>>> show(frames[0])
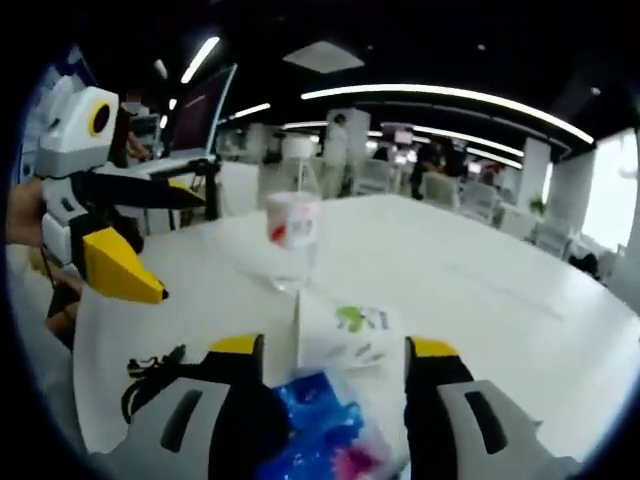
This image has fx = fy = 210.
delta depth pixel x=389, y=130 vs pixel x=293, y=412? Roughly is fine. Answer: Pixel x=389, y=130 is 2.95 meters farther back.
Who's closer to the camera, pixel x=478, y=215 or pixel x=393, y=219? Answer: Pixel x=393, y=219 is closer.
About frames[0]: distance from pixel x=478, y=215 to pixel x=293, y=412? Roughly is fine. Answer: approx 2.87 meters
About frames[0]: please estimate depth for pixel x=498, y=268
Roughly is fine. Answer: Pixel x=498, y=268 sits about 0.37 meters away.
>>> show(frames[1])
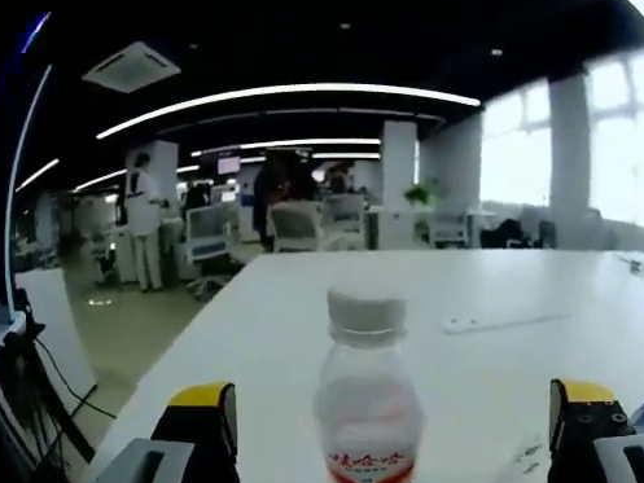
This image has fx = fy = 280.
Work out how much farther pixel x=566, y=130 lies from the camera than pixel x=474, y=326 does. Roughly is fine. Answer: Just about 1.51 meters.
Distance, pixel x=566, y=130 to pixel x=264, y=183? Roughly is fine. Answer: It's about 3.20 meters.
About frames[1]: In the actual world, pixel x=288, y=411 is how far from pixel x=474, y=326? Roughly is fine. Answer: Close to 0.32 meters.
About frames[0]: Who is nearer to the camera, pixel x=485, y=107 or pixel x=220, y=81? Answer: Looks like pixel x=220, y=81.
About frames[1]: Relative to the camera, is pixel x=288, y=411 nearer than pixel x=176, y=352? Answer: Yes
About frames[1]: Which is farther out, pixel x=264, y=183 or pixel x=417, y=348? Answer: Pixel x=264, y=183 is further.
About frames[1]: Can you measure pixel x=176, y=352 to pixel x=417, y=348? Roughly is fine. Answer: Approximately 0.37 meters.
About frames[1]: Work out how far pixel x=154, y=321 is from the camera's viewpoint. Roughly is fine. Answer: I'd estimate 2.18 meters.
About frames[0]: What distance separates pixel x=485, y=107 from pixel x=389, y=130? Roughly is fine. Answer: Best guess: 2.70 meters.
